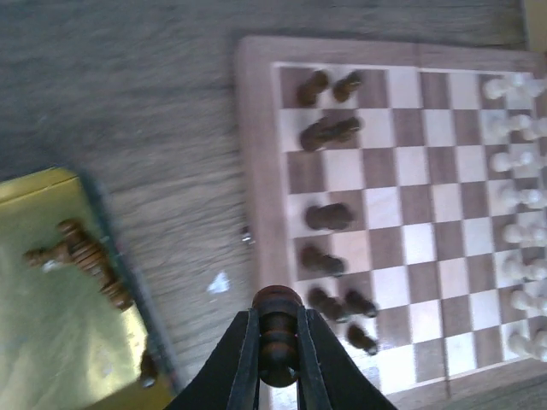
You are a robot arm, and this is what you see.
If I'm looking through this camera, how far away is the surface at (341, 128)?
~8.7 inches

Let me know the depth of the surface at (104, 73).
~9.1 inches

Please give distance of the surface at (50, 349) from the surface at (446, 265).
~11.6 inches

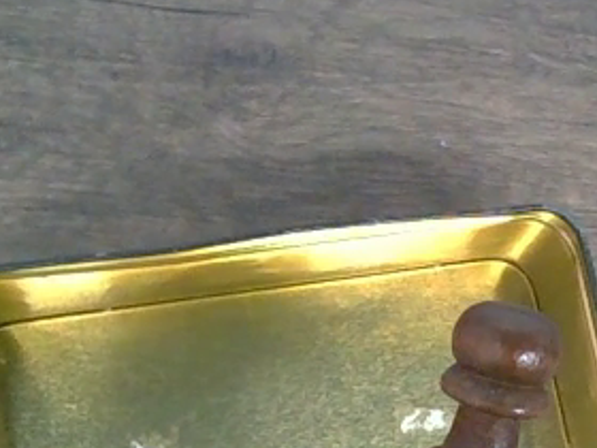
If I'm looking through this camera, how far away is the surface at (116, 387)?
~10.0 inches

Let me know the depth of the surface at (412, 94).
~11.5 inches

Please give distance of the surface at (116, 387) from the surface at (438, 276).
~4.0 inches

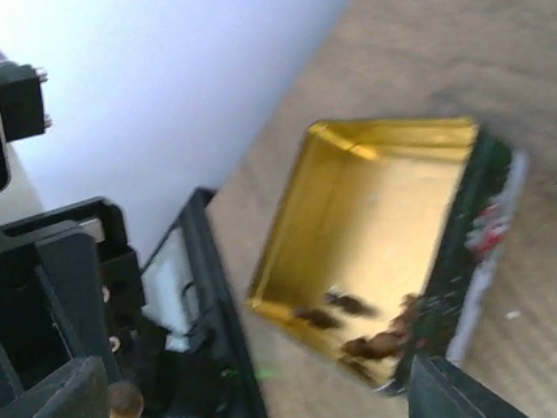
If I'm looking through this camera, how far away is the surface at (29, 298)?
~6.2 inches

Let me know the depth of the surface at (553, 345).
~10.9 inches

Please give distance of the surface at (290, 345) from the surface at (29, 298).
~12.3 inches

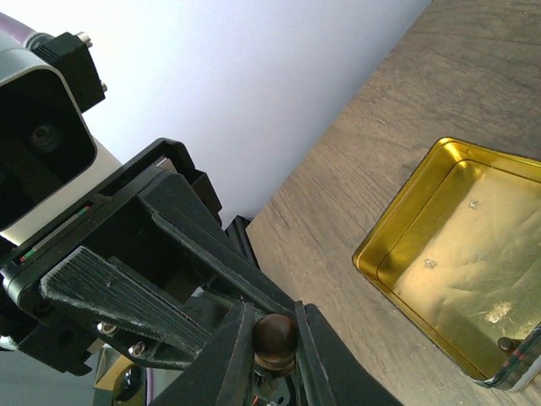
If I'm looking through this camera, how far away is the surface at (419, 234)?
~14.7 inches

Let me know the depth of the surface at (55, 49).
~3.6 inches

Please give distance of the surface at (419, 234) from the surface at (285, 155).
~14.6 inches

